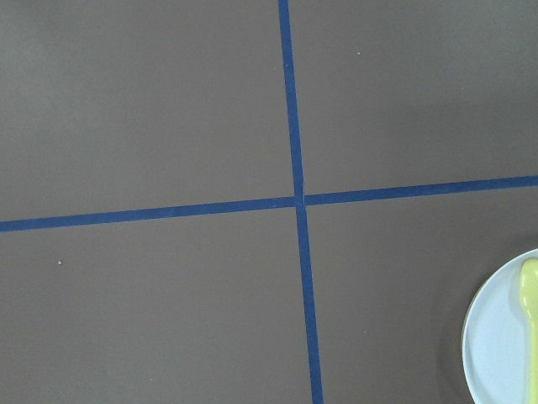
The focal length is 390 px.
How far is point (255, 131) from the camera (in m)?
0.378
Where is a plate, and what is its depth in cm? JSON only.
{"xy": [496, 340], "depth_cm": 35.7}
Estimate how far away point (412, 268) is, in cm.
36.6
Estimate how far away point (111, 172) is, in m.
0.379
